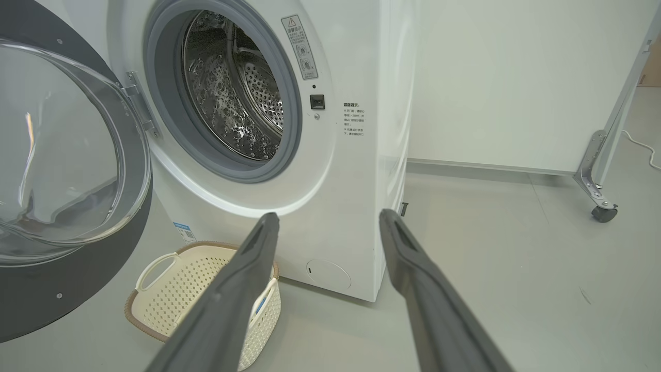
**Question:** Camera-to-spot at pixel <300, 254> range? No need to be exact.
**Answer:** approx. 56cm

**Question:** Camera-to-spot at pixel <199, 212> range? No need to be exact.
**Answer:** approx. 63cm

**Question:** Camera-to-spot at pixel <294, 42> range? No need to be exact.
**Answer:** approx. 34cm

